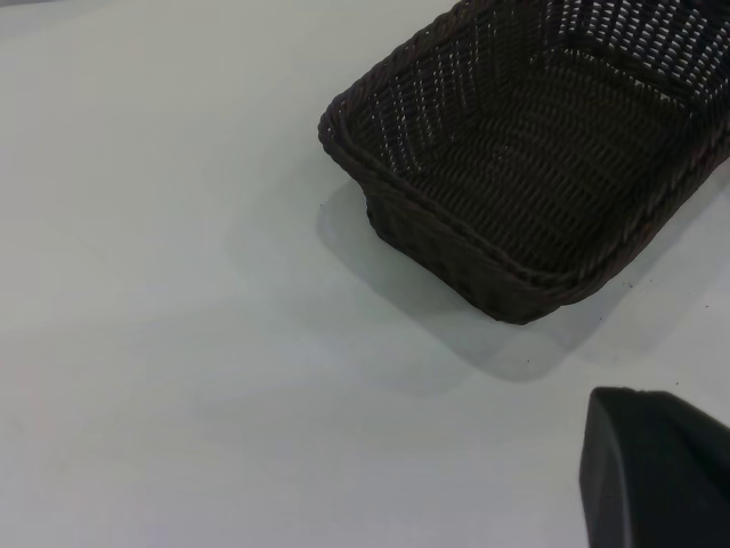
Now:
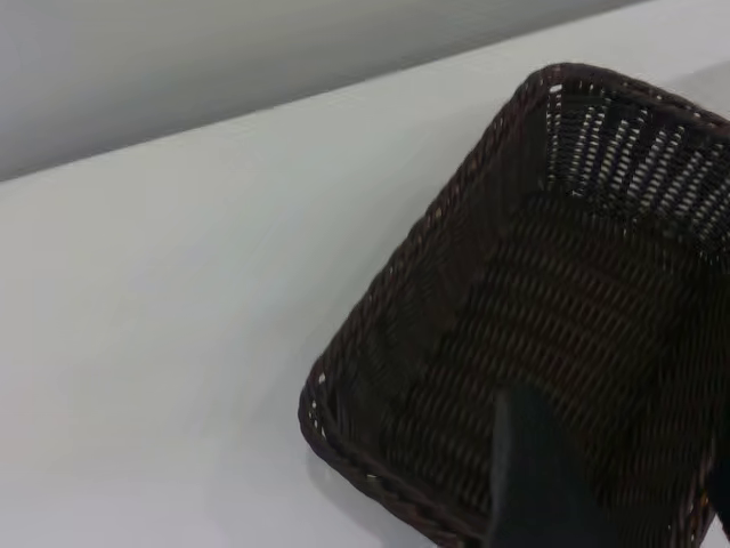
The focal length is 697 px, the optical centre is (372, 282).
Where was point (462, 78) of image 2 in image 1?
out of view
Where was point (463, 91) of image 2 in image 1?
out of view
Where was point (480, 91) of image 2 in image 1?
out of view
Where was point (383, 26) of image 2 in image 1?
out of view
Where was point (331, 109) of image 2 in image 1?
out of view
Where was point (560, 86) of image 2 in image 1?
out of view
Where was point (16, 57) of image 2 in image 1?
out of view
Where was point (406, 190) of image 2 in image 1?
hidden
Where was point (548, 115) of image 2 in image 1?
out of view
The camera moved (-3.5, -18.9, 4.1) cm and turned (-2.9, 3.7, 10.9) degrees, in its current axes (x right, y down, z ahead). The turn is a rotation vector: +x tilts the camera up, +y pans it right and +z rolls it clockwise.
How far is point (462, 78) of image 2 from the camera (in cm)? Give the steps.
Same point in image 1: out of view, so can't triangulate
Depth by eye ≈ 66.8 cm
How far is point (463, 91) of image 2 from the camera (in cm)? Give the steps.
Same point in image 1: out of view, so can't triangulate
Depth by eye ≈ 65.6 cm
